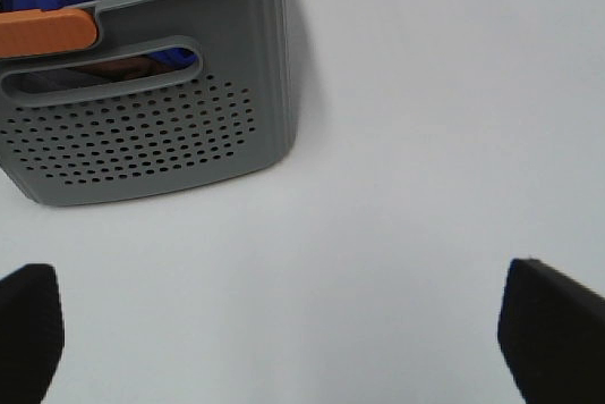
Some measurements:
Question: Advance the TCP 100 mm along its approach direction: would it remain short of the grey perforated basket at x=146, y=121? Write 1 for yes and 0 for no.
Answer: 1

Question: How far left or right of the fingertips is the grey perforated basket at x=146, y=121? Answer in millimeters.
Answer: 87 mm left

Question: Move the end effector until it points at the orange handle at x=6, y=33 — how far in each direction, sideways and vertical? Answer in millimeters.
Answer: 143 mm left; 26 mm up

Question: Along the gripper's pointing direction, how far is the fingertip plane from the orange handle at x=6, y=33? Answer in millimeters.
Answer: 204 mm

